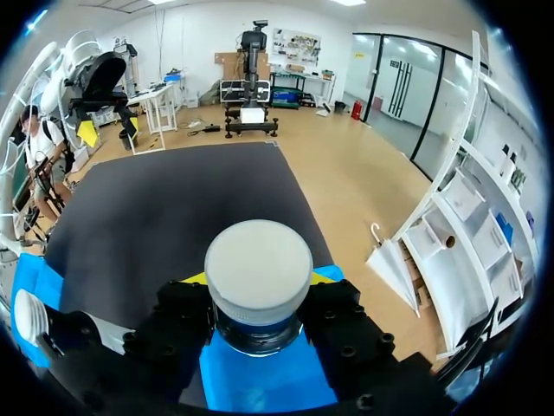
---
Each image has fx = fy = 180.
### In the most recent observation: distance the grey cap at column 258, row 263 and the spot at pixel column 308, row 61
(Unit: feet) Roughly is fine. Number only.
15

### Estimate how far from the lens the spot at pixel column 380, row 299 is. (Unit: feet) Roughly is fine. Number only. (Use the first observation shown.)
3

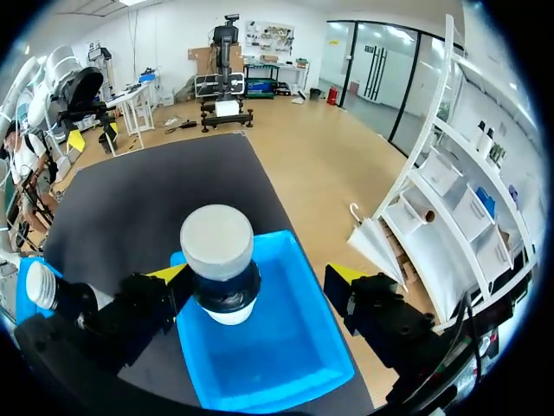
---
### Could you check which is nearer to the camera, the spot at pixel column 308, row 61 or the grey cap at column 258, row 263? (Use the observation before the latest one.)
grey cap at column 258, row 263

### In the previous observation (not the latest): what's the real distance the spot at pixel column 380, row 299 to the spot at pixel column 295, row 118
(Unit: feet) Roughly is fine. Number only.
10

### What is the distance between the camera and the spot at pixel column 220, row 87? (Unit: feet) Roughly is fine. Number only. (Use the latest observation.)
6

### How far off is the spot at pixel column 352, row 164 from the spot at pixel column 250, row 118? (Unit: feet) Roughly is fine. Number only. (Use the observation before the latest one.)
5

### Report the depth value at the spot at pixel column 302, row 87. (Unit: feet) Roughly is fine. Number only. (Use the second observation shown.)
12

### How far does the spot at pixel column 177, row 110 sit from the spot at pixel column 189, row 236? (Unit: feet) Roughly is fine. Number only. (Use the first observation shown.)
12

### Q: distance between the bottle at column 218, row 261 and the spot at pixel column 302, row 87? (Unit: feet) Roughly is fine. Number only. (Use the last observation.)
15

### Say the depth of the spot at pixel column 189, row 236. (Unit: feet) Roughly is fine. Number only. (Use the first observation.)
1

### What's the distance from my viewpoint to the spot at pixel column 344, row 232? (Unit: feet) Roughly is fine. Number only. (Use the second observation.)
4

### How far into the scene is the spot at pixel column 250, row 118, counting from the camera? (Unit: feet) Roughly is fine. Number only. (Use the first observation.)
7

